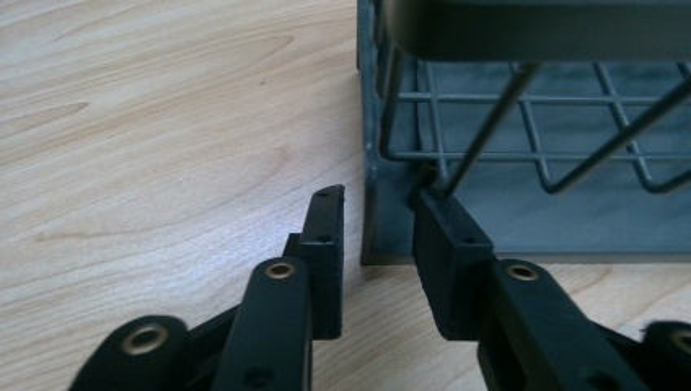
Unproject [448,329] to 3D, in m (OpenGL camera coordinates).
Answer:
(0.023, -0.029, -0.077)

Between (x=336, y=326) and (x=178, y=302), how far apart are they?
7.3 centimetres

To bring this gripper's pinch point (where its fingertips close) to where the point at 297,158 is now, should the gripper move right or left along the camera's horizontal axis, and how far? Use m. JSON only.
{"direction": "left", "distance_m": 0.029}

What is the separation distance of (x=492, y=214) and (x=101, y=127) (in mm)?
161

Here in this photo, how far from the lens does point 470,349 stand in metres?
0.118

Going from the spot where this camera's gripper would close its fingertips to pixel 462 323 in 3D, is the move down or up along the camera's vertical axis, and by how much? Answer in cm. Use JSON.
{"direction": "down", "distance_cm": 2.0}

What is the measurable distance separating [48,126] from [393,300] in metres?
0.160

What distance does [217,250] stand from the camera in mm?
130

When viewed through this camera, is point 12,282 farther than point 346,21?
No

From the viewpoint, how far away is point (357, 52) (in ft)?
0.546

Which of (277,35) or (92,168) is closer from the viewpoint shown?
(92,168)

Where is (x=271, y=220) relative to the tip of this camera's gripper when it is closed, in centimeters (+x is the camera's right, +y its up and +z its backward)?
(-3.8, -0.2, -2.1)

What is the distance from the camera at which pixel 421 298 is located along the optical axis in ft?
0.408

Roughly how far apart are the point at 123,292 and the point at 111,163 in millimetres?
54

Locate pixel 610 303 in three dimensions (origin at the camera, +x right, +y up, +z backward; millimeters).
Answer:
(94, -38, -125)

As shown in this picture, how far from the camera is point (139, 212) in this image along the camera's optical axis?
134 millimetres

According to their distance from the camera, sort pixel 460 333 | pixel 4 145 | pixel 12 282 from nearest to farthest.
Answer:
pixel 460 333 → pixel 12 282 → pixel 4 145

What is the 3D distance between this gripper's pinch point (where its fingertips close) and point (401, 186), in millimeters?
20

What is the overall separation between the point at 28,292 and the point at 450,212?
14.3 centimetres

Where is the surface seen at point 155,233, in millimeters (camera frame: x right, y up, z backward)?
(-71, -14, -131)

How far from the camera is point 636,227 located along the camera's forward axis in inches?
4.67

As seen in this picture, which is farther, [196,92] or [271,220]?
[196,92]

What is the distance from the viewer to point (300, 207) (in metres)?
0.137

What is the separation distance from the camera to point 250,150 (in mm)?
147

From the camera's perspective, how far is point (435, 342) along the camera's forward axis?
0.118 metres

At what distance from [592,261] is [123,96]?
0.199 meters

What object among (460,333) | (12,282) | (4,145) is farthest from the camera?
(4,145)
